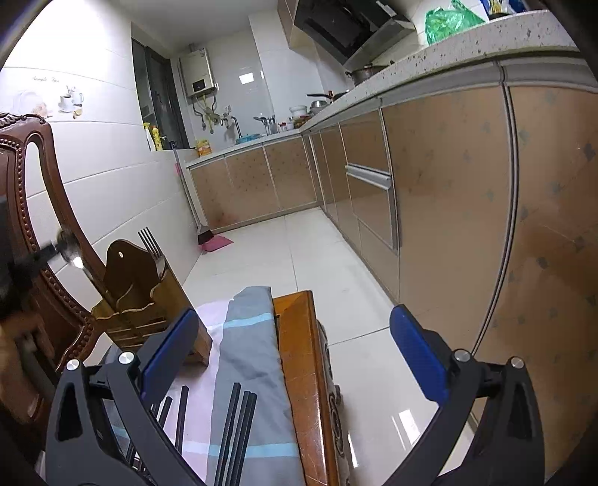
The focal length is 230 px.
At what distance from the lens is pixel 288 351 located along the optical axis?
28.1cm

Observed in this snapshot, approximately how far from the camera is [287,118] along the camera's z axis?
205.7cm

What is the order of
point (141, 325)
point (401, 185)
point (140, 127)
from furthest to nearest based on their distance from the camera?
point (140, 127) > point (401, 185) > point (141, 325)

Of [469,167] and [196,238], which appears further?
[196,238]

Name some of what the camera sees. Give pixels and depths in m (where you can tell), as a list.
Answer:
- chopsticks (241,431): 0.176 m
- wooden holder (142,299): 0.274 m
- cloth (247,337): 0.309 m
- fork (151,243)

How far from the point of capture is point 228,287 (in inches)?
51.37

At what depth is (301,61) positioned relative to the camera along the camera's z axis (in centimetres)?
180.5

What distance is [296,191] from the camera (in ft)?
7.206

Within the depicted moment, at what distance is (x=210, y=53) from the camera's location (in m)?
1.868

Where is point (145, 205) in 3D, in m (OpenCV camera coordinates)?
(-0.929, -0.232, 1.188)

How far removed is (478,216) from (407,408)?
20.68 inches

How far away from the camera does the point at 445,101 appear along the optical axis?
0.275 metres

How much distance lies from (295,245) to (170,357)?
1.538 m

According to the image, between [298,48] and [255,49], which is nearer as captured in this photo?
[298,48]

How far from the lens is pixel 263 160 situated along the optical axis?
6.677ft

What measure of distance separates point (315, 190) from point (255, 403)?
206.6 cm

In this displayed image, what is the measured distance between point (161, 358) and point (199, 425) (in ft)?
0.714

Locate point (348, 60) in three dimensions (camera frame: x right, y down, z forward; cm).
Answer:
(39.3, -136.1, 128.9)
